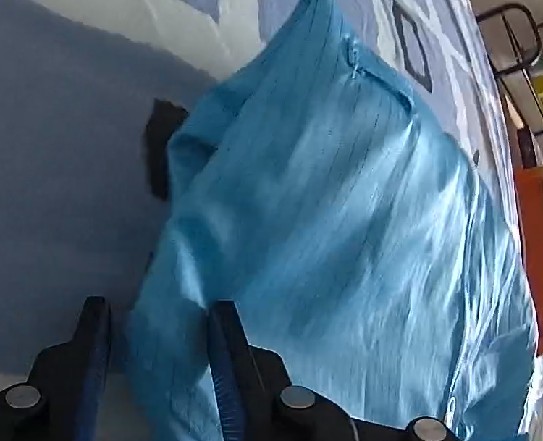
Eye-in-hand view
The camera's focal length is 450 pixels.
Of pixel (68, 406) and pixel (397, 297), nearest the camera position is pixel (68, 406).
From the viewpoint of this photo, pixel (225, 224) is 4.9 inches away.
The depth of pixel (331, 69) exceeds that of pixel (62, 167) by 1.1 inches.
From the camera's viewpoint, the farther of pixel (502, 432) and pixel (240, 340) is pixel (502, 432).
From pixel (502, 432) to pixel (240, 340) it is 11.3 inches.
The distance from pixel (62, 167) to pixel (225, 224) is 2.0 inches.
